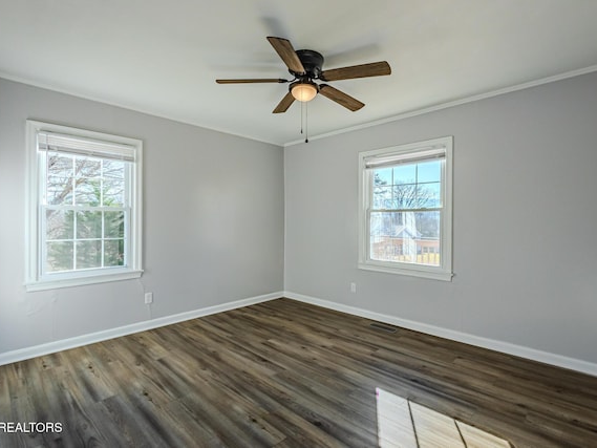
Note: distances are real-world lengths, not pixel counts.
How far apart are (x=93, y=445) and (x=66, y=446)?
0.16 metres

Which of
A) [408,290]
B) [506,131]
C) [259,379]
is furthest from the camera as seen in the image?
[408,290]

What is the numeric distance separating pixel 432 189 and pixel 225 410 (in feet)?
10.1

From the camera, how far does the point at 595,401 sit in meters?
2.47

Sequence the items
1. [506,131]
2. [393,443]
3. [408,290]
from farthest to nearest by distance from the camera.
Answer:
[408,290] → [506,131] → [393,443]

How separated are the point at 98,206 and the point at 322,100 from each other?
8.80 feet

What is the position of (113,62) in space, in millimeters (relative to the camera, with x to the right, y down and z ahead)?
(-1547, -1355, 2839)

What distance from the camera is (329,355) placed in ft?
10.8

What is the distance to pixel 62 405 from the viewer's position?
2433 millimetres

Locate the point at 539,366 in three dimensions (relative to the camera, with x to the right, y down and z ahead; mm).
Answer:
(2187, 1292, 3009)

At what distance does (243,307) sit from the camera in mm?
4926

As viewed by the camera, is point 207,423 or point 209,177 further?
point 209,177

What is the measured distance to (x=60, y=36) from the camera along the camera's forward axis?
2471 millimetres

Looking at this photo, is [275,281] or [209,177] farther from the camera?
[275,281]

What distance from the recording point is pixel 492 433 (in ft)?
7.01

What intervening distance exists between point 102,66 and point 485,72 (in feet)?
11.0

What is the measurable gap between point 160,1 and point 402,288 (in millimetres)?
3648

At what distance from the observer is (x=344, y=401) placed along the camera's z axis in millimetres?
2493

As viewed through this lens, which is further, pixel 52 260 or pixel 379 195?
pixel 379 195

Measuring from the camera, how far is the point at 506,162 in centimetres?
332

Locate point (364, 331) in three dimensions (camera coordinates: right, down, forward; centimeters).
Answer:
(78, 126, 396)

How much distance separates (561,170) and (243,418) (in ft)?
11.1

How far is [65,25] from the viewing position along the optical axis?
7.71 feet
